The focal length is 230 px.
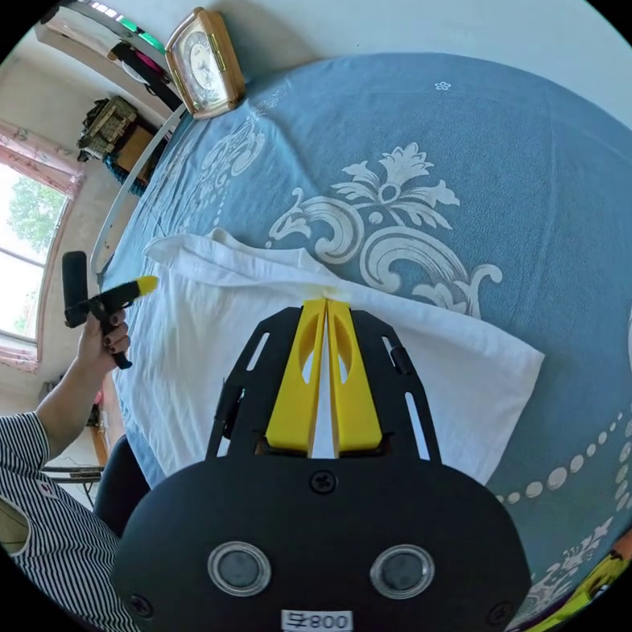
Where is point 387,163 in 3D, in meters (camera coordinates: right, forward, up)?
(0.086, 0.228, 0.185)

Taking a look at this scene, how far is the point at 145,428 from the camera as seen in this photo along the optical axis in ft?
1.241

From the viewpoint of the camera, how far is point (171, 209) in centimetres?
54.1

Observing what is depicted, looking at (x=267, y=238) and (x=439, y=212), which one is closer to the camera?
(x=439, y=212)

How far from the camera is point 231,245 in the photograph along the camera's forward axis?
1.087 ft

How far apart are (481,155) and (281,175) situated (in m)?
0.284

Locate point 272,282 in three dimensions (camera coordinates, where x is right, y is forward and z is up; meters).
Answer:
(-0.054, 0.273, 0.040)

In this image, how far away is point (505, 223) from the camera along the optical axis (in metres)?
0.157

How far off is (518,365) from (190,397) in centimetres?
41.4

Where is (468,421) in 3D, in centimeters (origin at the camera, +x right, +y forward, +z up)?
(12.6, 15.1, -9.0)

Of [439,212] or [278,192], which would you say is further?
[278,192]

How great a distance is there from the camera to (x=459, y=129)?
18.5cm

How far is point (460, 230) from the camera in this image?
180 millimetres

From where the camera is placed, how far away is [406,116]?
0.223 metres

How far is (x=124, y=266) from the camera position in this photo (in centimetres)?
69.7

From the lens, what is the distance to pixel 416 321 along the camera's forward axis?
7.43 inches

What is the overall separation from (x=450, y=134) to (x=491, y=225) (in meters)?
0.139

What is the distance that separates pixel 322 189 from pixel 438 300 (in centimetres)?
20.1

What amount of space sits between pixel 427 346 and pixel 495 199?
0.166 meters

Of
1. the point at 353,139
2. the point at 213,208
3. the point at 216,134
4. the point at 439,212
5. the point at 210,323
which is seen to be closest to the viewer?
the point at 439,212

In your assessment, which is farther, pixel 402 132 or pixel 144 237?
pixel 144 237

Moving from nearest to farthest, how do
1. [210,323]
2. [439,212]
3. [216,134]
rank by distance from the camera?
[439,212], [210,323], [216,134]

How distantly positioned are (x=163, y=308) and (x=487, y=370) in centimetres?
53.1
